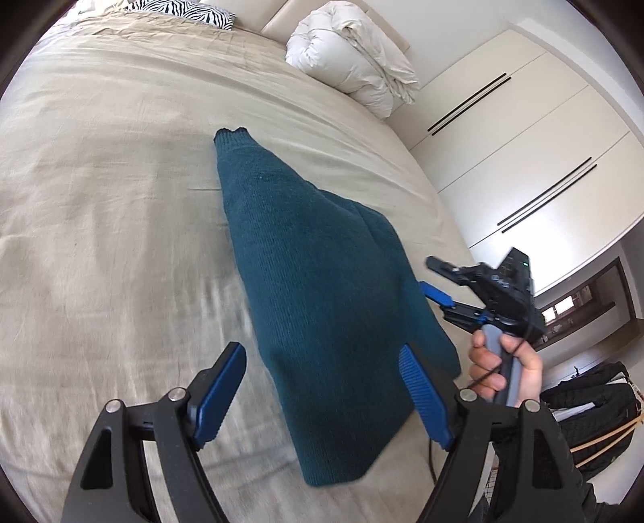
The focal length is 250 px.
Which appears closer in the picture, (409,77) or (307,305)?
(307,305)

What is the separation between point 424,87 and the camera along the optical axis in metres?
1.50

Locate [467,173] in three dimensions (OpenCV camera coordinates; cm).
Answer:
(98.2, -70.1, 134.9)

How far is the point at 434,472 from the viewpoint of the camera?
230 millimetres

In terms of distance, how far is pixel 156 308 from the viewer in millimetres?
137

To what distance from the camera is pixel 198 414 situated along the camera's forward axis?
0.07 meters

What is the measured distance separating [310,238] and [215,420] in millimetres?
138

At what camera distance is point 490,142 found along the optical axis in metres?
1.20

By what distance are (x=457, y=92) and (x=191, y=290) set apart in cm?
219.5

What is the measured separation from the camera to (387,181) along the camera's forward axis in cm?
52.8

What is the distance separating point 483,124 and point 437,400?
1.95 metres

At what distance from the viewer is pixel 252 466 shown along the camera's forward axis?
12.3 centimetres

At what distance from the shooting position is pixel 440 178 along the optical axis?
4.923 ft

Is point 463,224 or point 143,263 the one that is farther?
point 463,224

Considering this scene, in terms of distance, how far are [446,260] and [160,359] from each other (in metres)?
0.60

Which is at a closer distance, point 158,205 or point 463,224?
point 158,205

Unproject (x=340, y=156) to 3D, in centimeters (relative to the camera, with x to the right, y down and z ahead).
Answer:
(3.6, -23.0, 43.1)
